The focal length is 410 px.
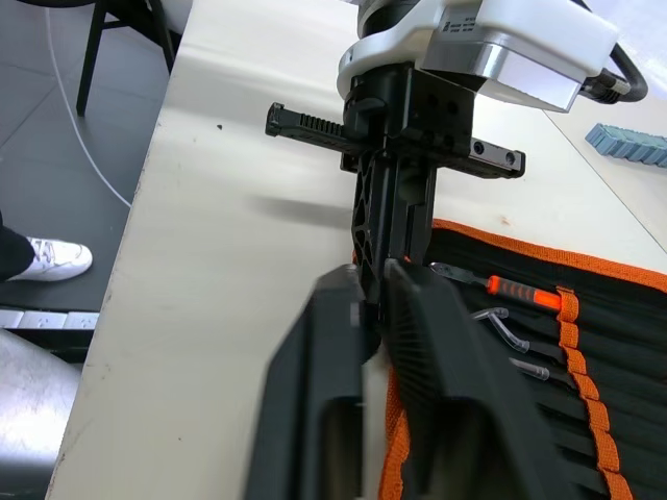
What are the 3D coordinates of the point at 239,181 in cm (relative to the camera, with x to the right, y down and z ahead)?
(-5.2, -3.5, 23.3)

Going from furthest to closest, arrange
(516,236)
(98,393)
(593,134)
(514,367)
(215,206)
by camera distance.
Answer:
(593,134) > (516,236) > (215,206) > (98,393) > (514,367)

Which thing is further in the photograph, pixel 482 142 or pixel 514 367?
pixel 482 142

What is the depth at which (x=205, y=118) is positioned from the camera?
0.263m

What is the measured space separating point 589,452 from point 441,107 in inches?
6.10

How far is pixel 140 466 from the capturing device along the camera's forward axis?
128mm

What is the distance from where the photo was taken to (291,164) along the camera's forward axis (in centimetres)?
25.9

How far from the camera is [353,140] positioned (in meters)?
0.169

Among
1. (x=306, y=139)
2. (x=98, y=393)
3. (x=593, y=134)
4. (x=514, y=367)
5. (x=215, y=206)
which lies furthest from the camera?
(x=593, y=134)

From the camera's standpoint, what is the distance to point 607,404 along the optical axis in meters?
0.188

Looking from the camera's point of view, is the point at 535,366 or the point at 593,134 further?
the point at 593,134

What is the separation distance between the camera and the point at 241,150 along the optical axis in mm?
253

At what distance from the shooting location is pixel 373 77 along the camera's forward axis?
0.158 metres

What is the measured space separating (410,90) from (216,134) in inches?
5.74

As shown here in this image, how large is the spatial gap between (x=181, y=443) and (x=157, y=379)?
2.4cm

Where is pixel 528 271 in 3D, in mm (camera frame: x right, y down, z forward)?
(111, 16, 229)

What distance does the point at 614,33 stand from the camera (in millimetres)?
101

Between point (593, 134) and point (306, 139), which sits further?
point (593, 134)

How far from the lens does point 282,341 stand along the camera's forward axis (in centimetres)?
7.4

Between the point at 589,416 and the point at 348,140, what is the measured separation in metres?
0.162

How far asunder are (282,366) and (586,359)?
0.637 feet

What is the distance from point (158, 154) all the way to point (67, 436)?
0.149 m

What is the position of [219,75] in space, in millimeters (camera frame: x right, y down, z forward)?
(-83, -124, 302)
